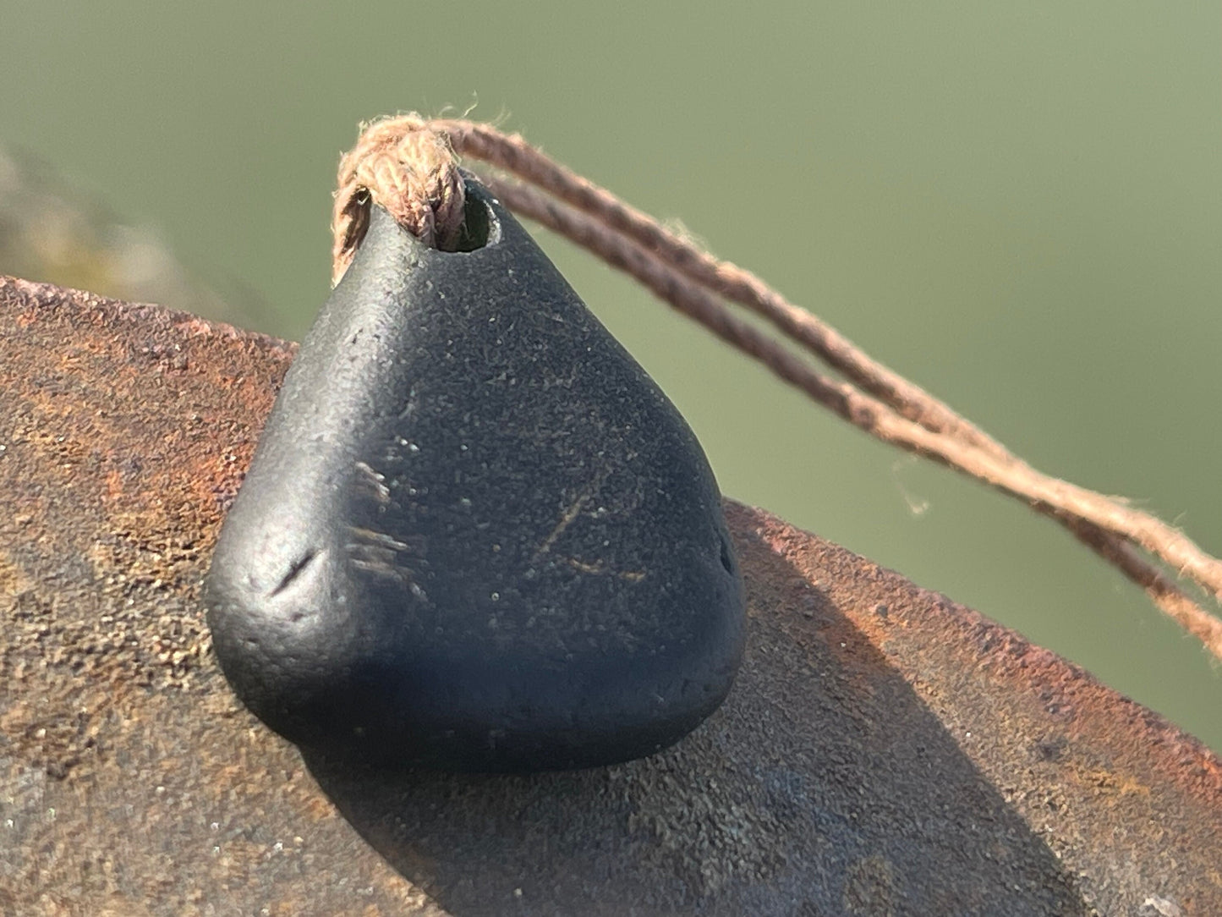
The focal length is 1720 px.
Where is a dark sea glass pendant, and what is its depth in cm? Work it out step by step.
Location: (474, 526)
Edge pixels: (372, 217), (557, 765)
Apparent size = sqrt((557 - 372)^2 + (765 - 217)^2) = 578 px
Actual size ≈ 2.7 cm
Depth = focal length * actual size / apparent size = 1720 * 2.7 / 578 = 8.0 cm
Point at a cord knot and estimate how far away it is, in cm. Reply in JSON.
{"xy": [397, 187], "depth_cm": 8.9}
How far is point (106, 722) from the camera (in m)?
0.079
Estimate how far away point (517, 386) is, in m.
0.084
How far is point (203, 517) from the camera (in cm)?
8.7
